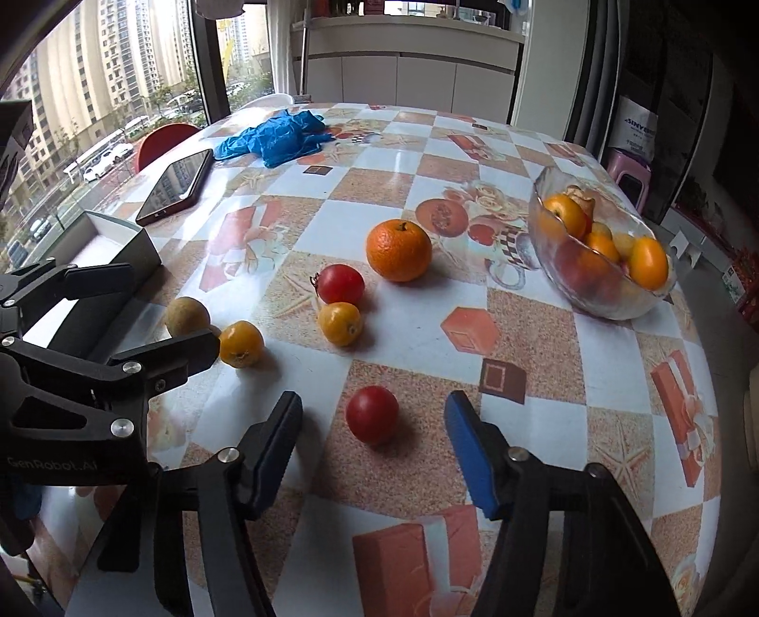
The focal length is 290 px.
(1) Please work out how wide the orange at x=399, y=249 is.
Solution: 3.6 centimeters
(2) Which one's further back, the red tomato at x=373, y=407 or the dark phone at x=175, y=191?
Solution: the dark phone
(3) Would you mind estimating how wide the red tomato at x=373, y=407 is?
Solution: 2.0 centimeters
